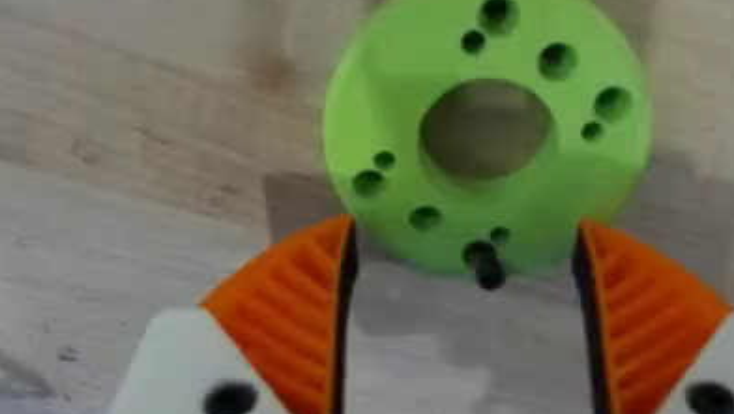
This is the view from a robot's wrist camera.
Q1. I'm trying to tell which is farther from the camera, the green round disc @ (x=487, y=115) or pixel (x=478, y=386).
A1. Pixel (x=478, y=386).

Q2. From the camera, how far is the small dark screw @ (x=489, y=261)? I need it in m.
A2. 0.198 meters.

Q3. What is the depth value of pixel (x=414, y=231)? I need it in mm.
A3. 204 millimeters.

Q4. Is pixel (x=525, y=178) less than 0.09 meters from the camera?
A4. No.

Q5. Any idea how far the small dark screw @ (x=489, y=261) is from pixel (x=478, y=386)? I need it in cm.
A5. 7.3 centimeters.

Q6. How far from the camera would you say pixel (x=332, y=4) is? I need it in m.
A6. 0.192 meters.

